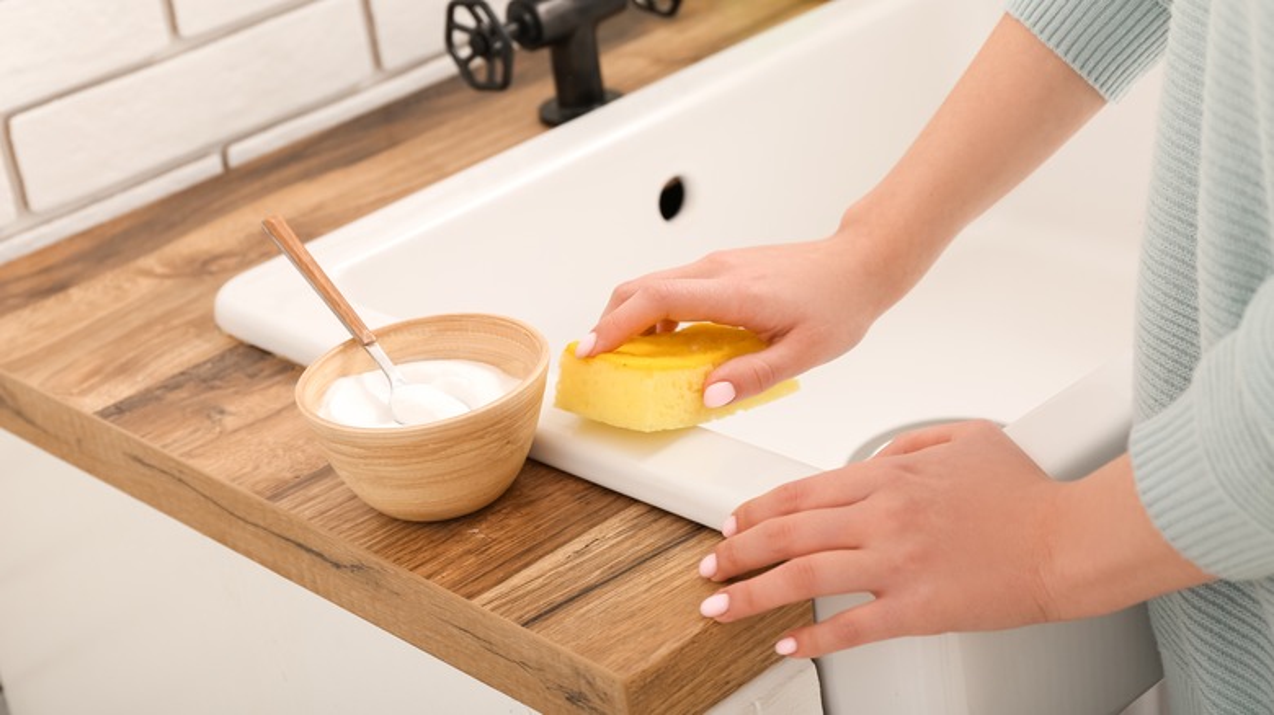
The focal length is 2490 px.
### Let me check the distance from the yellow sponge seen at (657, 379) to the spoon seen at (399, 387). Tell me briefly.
Somewhere around 0.13 m.

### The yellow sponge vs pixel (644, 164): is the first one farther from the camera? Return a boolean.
false

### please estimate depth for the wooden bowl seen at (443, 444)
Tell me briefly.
It's about 1.15 m away.

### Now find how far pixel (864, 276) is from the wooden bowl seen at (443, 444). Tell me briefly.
approx 0.28 m

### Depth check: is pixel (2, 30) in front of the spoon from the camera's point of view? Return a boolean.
false

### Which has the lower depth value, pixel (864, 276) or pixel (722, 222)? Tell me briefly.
Closer: pixel (864, 276)

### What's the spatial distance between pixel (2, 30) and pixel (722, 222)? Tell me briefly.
The distance is about 0.50 m.

